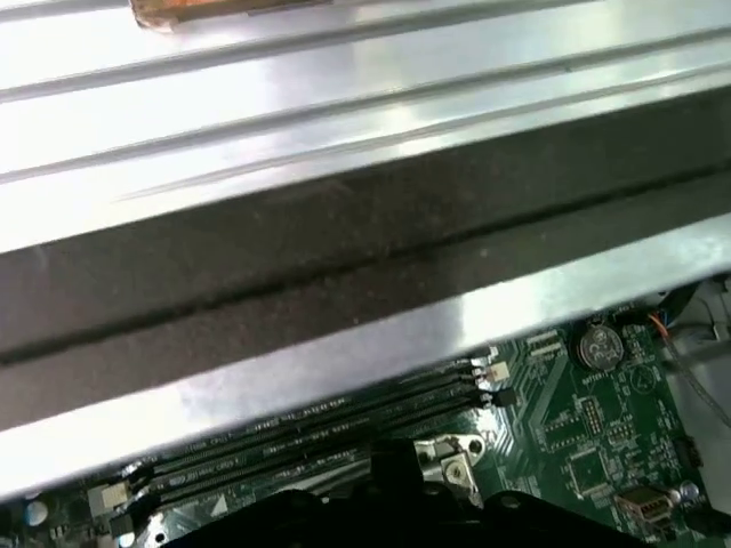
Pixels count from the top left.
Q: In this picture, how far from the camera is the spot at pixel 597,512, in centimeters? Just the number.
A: 19.0
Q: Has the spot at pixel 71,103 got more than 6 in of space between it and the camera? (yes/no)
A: yes
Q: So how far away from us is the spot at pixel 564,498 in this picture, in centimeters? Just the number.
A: 18.9
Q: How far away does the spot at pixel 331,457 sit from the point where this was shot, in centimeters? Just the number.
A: 17.8
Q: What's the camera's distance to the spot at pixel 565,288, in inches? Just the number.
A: 1.7
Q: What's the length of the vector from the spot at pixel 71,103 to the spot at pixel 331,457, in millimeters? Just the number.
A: 187
